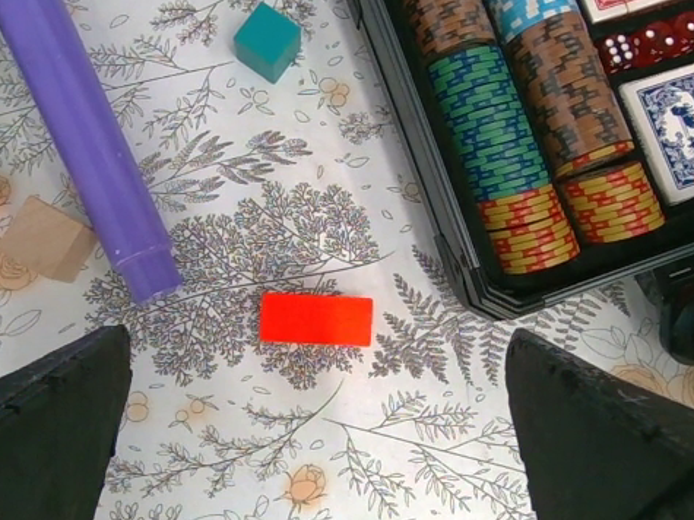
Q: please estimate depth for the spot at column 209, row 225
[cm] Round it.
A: 32 cm
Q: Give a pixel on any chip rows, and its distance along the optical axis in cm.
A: column 496, row 123, 29 cm
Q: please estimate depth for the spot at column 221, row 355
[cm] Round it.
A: 32 cm
